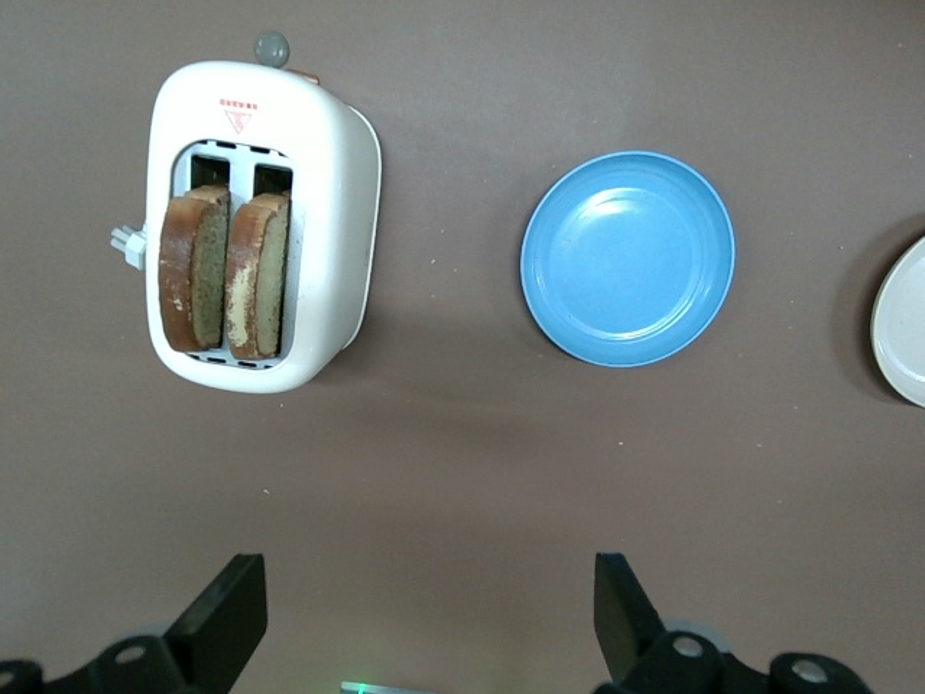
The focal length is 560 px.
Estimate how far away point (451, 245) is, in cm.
53.4
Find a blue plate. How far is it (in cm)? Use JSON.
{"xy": [627, 256], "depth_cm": 53.0}
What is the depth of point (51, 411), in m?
0.575
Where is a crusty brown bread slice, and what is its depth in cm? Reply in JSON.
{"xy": [194, 234], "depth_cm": 32.9}
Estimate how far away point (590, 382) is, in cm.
56.9
